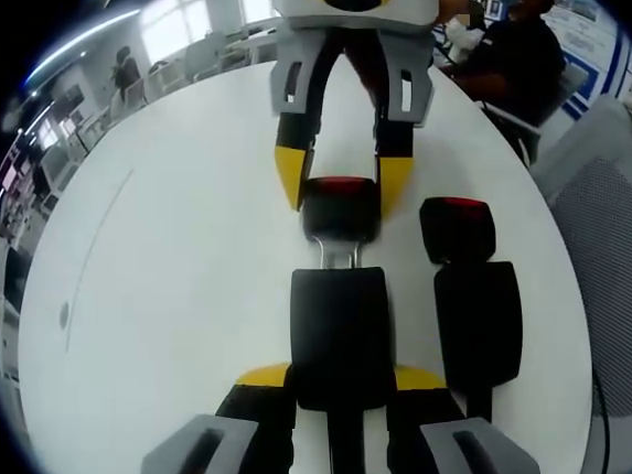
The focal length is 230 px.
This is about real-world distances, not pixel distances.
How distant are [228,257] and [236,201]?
0.056 meters

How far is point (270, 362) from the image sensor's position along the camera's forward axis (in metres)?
0.125

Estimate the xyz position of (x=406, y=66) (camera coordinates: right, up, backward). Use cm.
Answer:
(5.0, 10.3, -10.4)

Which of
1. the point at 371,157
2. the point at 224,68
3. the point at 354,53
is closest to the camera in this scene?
the point at 354,53

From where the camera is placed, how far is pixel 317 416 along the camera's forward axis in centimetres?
10.5

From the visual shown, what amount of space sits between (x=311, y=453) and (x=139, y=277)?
0.197 metres

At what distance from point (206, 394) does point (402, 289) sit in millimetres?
146

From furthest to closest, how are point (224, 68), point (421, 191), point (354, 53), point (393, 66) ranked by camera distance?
point (224, 68)
point (421, 191)
point (354, 53)
point (393, 66)

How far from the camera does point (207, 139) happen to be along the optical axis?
0.911 ft

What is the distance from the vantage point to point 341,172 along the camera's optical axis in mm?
205

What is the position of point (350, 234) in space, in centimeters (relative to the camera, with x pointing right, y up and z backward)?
(2.2, 0.2, -15.0)

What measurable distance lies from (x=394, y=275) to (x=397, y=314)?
0.089ft

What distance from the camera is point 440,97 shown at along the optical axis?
0.304 metres

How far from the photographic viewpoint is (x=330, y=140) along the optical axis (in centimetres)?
23.5

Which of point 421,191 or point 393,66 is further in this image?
point 421,191

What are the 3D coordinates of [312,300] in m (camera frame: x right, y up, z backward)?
(-0.002, -0.032, -0.114)

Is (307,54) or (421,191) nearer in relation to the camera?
(307,54)

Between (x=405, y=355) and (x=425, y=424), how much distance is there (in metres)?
0.072

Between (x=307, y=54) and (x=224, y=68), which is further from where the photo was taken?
(x=224, y=68)

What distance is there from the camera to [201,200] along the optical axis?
208 millimetres

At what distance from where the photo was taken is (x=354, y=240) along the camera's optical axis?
15.3 centimetres

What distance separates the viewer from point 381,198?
0.152 metres

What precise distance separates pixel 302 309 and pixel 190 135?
0.329 m
